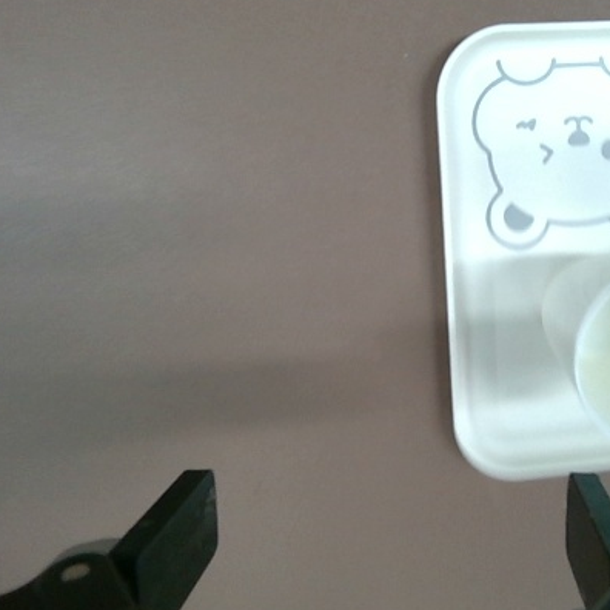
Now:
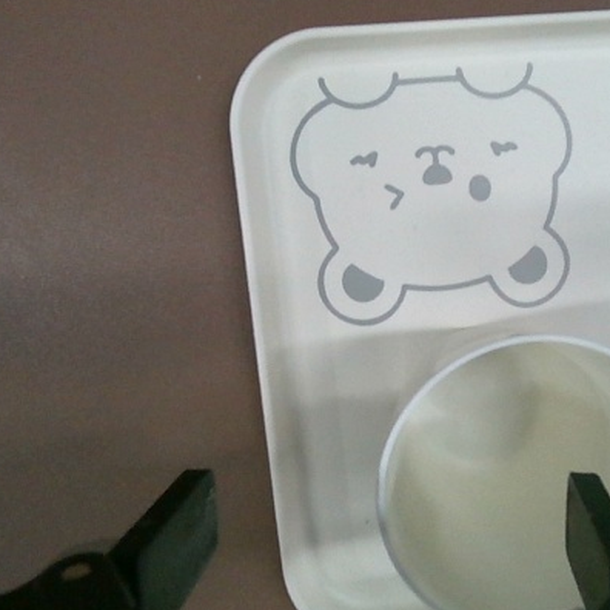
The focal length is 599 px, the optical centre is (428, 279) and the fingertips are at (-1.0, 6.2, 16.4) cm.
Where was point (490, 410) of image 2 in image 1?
[604, 316]
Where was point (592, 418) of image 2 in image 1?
out of view
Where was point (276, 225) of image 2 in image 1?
[459, 172]
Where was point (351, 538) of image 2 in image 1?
[497, 404]
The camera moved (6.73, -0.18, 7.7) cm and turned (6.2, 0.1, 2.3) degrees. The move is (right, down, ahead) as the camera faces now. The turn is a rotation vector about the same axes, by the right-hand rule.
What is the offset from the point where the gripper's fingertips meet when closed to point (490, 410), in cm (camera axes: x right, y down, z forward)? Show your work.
In image 1: (604, 316)
Lens distortion: small
With the camera's turn undone = (604, 316) rotated by (-6.2, -0.1, -2.3) degrees = (608, 375)
Shift in x = 608 - 490 = 118 px
Pixels from centre = 608 - 428 = 180 px
Depth = (focal length * move right - pixels from centre * move ahead) / shift = (599 * 6.73 - 180 * 7.7) / 118 = (4031.27 - 1386) / 118 = 2645.27 / 118 = 22.4 cm
Right of the camera = (x - centre x) * depth / focal length = (490 - 428) * 22.4 / 599 = 2.3 cm
Down from the camera = (y - centre y) * depth / focal length = (410 - 279) * 22.4 / 599 = 4.9 cm
From the fingertips = (right, down, depth) - fingertips = (2.3, 4.9, 22.4) - (-1.0, 6.2, 16.4) = (3.3, -1.3, 6.0) cm
Would the fingertips close on that exact spot? no
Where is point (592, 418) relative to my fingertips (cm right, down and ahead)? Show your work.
In image 1: out of view, so can't triangulate
Depth: about 20.4 cm
Right of the camera = (x - centre x) * depth / focal length = (592 - 428) * 20.4 / 599 = 5.6 cm
Down from the camera = (y - centre y) * depth / focal length = (418 - 279) * 20.4 / 599 = 4.7 cm
From the fingertips = (right, down, depth) - fingertips = (5.6, 4.7, 20.4) - (-1.0, 6.2, 16.4) = (6.6, -1.5, 4.0) cm
Would the fingertips close on that exact spot? no
